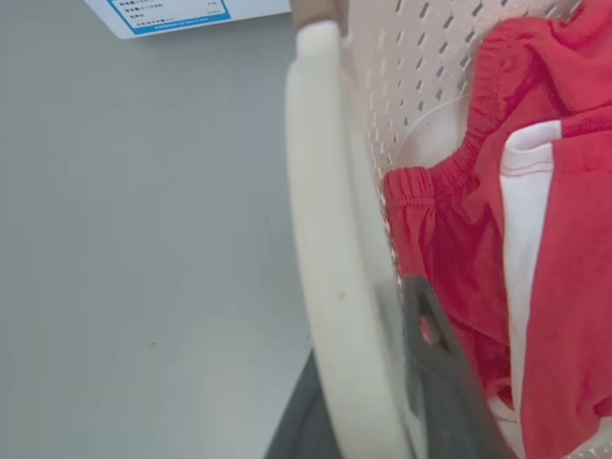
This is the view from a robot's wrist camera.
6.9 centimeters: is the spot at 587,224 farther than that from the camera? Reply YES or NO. YES
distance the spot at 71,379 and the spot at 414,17 22.1 centimeters
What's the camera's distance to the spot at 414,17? 13.7 centimeters
